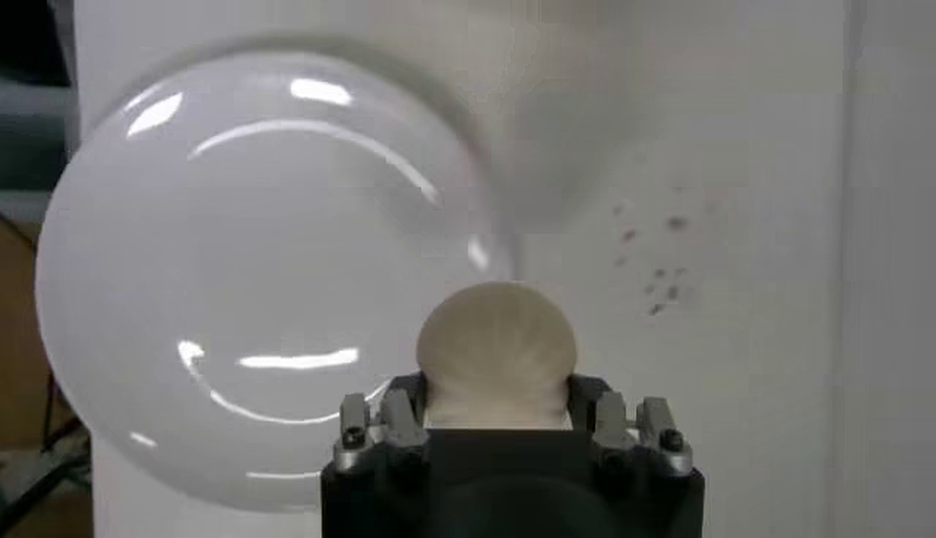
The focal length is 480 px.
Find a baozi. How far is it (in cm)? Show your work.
Position in the image: (496, 339)
Edge pixels: (416, 355), (576, 355)
Apparent size = 576 - 416 = 160 px
True size ~ 7.3 cm
Distance from the camera = focal length * true size / apparent size = 480 * 7.3 / 160 = 21.9 cm
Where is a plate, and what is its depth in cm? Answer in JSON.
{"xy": [220, 278], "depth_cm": 34.7}
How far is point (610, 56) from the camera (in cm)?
37.5
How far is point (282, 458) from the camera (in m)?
0.36
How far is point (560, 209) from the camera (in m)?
0.38
